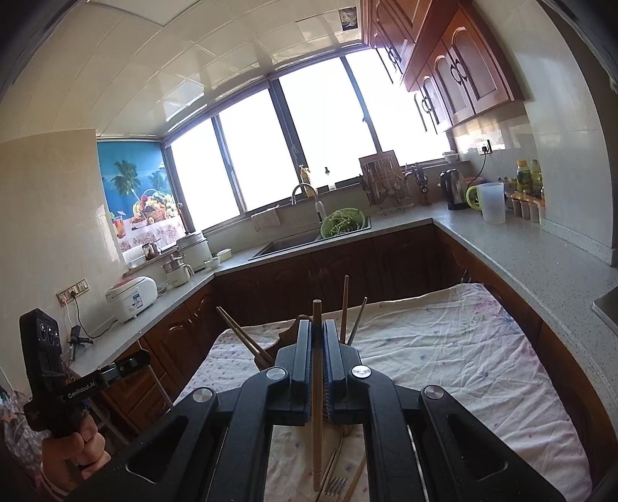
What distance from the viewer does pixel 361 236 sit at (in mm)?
1270

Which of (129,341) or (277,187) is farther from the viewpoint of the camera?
(277,187)

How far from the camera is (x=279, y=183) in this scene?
202.3 centimetres

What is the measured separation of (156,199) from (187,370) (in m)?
1.662

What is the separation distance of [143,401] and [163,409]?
0.422 feet

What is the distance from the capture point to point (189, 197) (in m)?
2.225

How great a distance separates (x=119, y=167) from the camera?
1442 mm

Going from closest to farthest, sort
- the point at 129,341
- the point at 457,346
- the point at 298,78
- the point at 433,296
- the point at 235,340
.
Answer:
the point at 457,346
the point at 433,296
the point at 235,340
the point at 129,341
the point at 298,78

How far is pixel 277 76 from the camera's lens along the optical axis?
1.620 metres

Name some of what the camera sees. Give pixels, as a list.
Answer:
- fork (335, 485)
- wooden chopstick (317, 406)

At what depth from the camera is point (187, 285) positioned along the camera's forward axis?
1.445 meters

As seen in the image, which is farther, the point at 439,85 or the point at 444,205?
the point at 444,205

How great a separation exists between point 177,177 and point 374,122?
2035mm

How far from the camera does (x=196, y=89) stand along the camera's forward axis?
4.705 feet

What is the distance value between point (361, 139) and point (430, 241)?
1.083 meters

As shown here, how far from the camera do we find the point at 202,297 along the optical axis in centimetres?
141.0

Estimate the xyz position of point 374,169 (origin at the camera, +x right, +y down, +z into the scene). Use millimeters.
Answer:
(410, -647, 1480)

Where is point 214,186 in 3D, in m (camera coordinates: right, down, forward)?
(-0.994, -0.785, 2.133)
